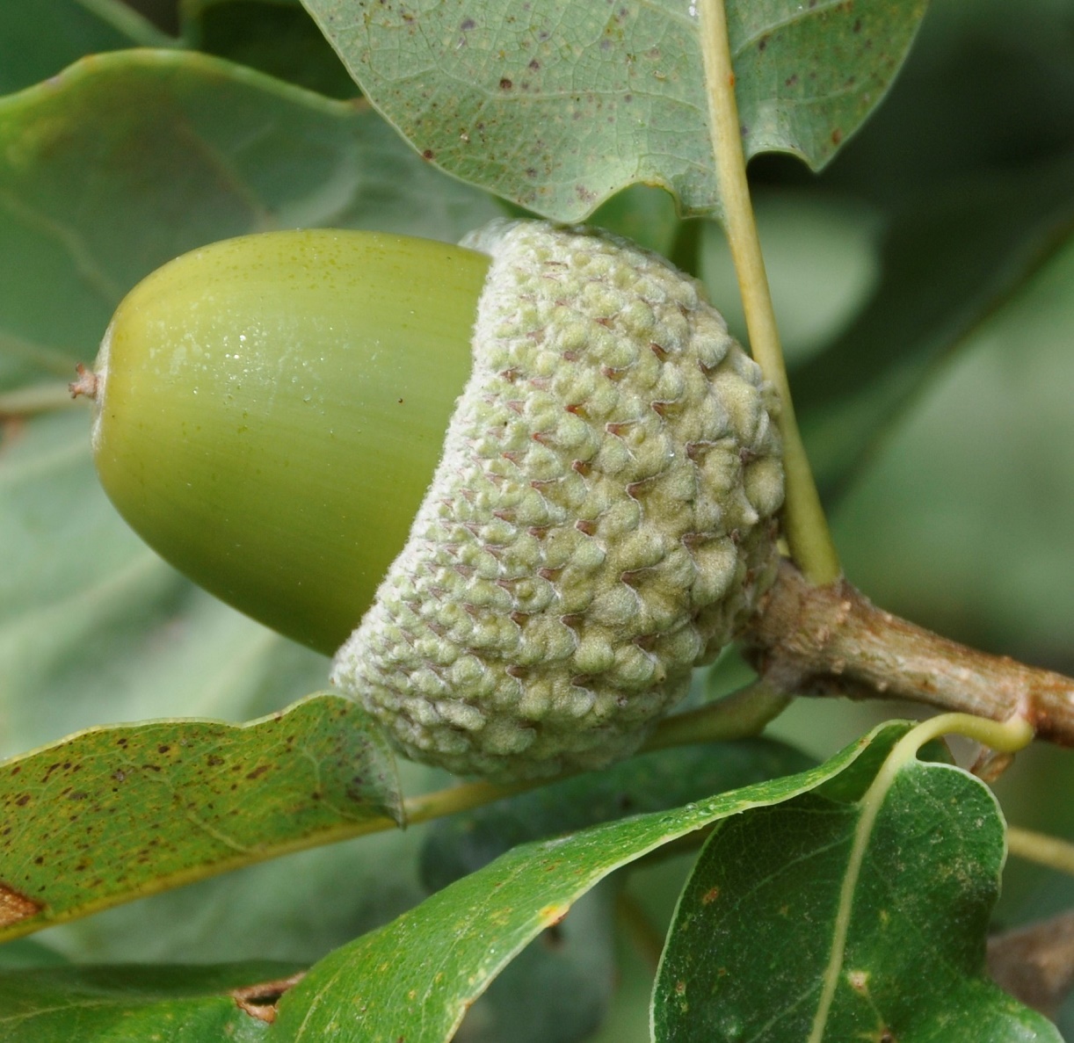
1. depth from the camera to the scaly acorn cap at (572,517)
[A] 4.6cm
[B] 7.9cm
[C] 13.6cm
[B] 7.9cm
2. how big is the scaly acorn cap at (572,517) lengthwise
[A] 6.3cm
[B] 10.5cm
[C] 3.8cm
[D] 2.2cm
[D] 2.2cm
